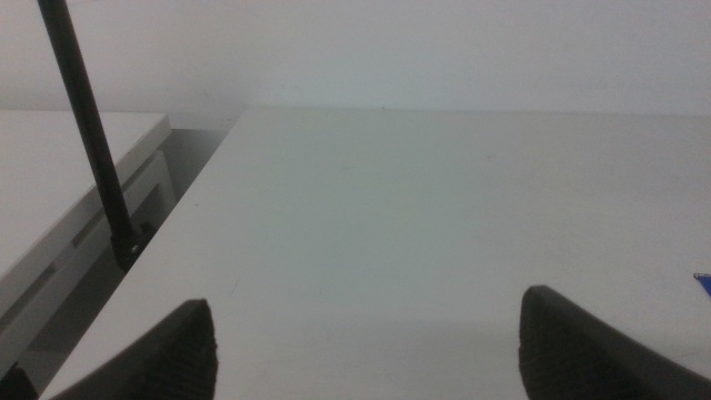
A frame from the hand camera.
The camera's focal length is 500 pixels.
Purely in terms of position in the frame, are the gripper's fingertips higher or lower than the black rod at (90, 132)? Lower
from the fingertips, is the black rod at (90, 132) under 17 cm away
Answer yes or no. No
